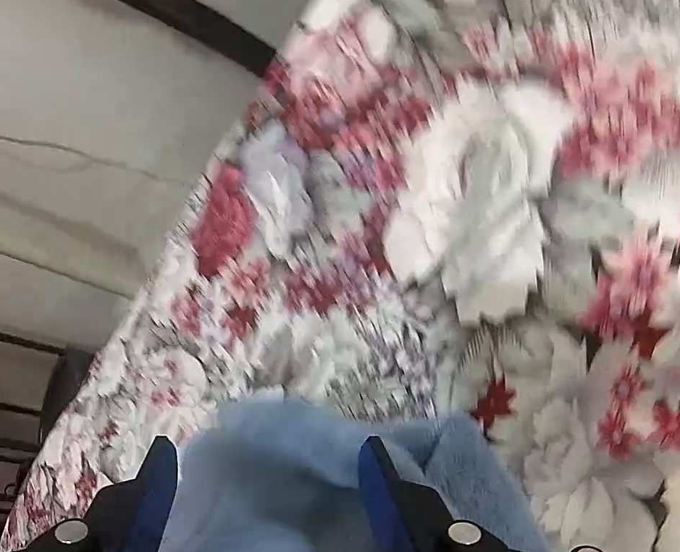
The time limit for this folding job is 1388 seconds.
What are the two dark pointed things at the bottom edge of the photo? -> They are the fingers of the gripper.
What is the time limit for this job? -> The time limit is 1388 seconds.
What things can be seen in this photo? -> A flower-patterned cloth, a piece of blue fabric, two dark gripper fingers and a pale floor are in view.
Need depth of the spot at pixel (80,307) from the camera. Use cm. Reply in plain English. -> 78.5 centimetres or so.
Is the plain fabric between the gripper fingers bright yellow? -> No, the fabric between the gripper fingers is blue.
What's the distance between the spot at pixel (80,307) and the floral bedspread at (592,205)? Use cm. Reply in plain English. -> Looks like 88.9 centimetres.
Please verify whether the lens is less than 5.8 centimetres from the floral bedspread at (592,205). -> nope
